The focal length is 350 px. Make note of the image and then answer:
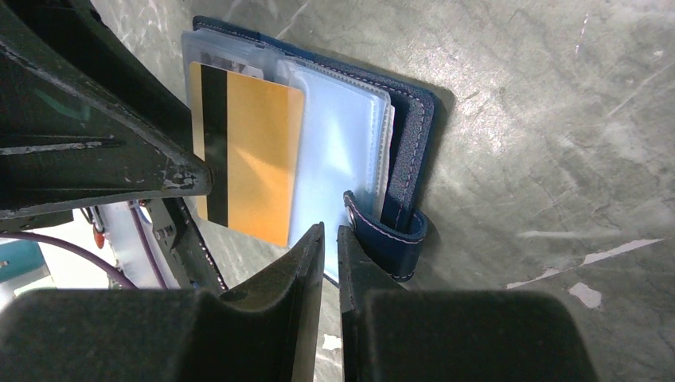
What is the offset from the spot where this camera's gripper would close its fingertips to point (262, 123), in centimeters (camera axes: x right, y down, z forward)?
(-3.0, -4.8, 0.3)

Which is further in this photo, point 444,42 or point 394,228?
point 394,228

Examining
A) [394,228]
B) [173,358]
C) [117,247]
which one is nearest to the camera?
[173,358]

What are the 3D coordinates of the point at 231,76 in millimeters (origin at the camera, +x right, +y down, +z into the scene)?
(-48, -48, 146)

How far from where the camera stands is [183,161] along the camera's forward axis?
0.447 feet

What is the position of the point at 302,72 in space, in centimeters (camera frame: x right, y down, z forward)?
(-1.7, -4.7, 13.8)

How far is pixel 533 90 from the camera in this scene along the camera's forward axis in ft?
0.292

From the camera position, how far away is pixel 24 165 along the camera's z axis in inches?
4.92

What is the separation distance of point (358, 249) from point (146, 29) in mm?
263

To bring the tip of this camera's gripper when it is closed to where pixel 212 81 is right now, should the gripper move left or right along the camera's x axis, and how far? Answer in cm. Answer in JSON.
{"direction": "left", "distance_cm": 5.1}

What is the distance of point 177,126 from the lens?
171 mm

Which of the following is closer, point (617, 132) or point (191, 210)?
point (617, 132)

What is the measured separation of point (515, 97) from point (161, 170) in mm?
127

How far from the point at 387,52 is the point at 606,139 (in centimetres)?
6.9

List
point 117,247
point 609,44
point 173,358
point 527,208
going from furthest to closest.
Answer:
1. point 117,247
2. point 527,208
3. point 609,44
4. point 173,358

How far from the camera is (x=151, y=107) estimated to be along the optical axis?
0.166 metres

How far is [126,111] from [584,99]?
0.144 metres

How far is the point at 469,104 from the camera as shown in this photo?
0.336 ft

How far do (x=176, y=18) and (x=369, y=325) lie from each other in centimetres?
25.3

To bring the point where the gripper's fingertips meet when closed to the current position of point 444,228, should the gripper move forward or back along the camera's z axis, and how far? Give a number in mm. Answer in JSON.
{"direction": "back", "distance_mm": 28}

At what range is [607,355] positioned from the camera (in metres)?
0.094

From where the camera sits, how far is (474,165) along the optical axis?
107 mm

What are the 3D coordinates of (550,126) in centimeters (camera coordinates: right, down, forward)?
(5.3, -1.6, 8.9)

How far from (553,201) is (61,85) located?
0.512 ft

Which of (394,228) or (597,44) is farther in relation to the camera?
(394,228)

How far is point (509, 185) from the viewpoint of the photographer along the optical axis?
10.1cm

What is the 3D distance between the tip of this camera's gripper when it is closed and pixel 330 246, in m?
0.013
